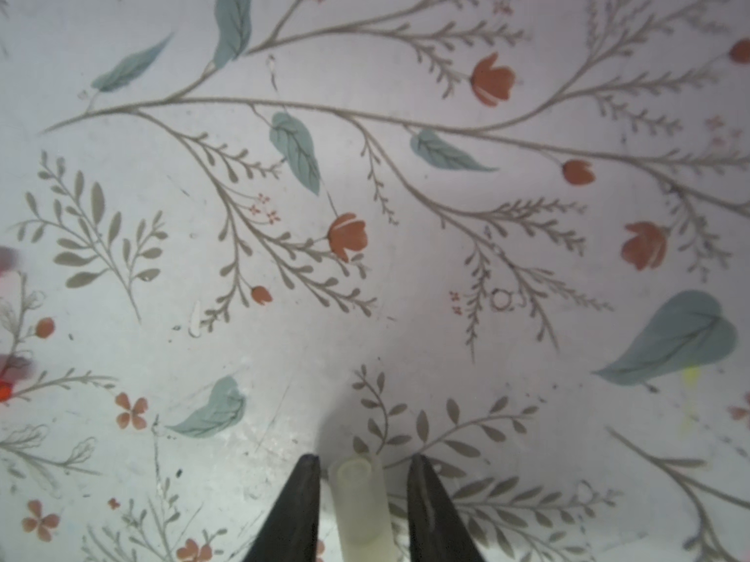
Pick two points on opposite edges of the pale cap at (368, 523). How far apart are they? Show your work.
Real size ≈ 1.6 cm
Edges: (337, 528), (390, 520)
Size in the image = √((390 − 337)² + (528 − 520)²) = 54 px
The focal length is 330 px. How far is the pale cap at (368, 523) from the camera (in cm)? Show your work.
Distance = focal length × real size / size in the image = 330 × 1.6 / 54 = 9.8 cm
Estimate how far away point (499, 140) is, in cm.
8.7
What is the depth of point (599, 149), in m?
0.084
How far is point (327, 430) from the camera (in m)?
0.099
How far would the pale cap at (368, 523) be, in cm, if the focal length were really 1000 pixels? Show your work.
Distance = focal length × real size / size in the image = 1000 × 1.6 / 54 = 29.6 cm
